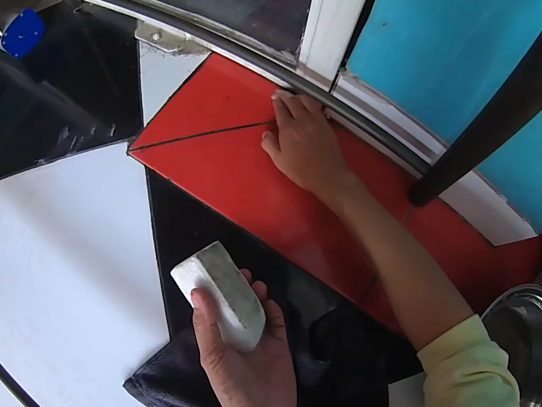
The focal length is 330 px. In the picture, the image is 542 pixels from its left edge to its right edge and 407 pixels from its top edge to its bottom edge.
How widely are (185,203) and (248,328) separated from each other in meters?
0.216

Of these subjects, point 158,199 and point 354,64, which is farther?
point 158,199

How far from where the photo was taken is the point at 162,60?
462 mm

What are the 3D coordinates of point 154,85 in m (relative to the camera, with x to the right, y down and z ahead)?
(-0.172, -0.183, 0.451)

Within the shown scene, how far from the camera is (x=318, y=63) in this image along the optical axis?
1.198 ft

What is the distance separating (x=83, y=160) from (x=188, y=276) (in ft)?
0.959

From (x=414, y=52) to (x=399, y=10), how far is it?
46mm

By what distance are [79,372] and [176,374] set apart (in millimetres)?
144

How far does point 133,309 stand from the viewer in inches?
14.43

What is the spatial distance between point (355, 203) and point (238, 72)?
273mm

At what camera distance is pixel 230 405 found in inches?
8.47

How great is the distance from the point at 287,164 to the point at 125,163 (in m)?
0.223

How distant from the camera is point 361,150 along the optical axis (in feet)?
1.500

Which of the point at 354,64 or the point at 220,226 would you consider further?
the point at 220,226

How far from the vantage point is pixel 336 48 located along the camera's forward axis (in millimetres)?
328

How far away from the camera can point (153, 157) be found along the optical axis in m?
0.421

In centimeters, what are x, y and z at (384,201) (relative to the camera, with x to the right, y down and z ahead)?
(16.3, -0.5, 44.8)

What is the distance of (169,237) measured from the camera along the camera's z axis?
1.307ft

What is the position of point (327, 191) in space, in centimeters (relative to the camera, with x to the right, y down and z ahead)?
(6.2, -1.3, 35.7)

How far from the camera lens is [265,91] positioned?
1.507 feet

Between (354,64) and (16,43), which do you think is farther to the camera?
(16,43)
